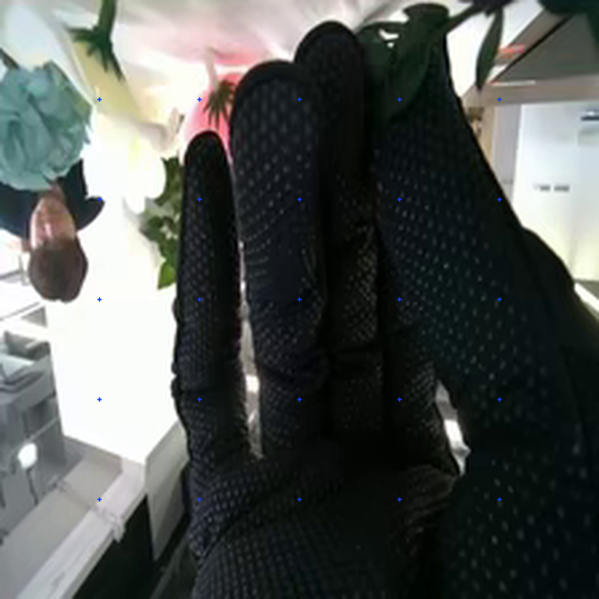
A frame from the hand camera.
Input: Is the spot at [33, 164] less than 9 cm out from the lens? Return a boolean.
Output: false
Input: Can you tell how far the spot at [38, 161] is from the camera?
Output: Estimated at 11.9 cm.
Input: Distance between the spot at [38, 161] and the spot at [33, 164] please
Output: Close to 0.2 cm.
